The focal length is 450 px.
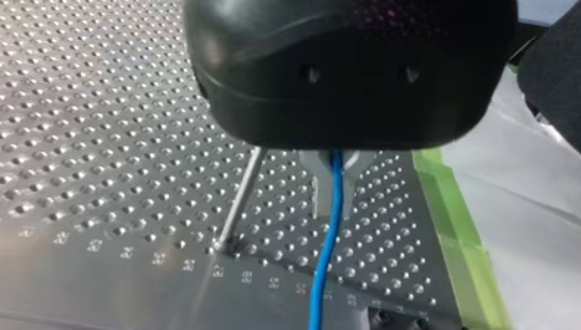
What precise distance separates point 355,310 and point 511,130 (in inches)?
19.70

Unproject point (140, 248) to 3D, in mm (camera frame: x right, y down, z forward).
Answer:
(-99, 55, 296)

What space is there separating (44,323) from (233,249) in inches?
4.84

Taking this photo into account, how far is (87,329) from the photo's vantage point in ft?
0.81

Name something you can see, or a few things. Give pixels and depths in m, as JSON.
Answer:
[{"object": "thin plain post", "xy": [241, 193], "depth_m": 0.287}]

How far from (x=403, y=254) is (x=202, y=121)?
21.6cm

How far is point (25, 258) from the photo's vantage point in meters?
0.27

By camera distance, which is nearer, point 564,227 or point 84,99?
point 84,99

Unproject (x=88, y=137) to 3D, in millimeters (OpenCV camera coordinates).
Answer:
(-157, -21, 355)

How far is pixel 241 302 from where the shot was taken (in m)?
0.29

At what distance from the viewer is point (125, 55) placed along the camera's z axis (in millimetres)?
456

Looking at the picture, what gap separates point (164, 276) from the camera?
0.29m

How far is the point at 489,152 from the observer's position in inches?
23.13

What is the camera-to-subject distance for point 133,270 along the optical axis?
28.2cm

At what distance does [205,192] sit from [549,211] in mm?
416

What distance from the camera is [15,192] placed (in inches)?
11.67

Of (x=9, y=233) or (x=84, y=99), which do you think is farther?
(x=84, y=99)

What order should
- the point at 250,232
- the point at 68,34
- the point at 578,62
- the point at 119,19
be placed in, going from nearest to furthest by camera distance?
the point at 250,232 < the point at 68,34 < the point at 119,19 < the point at 578,62
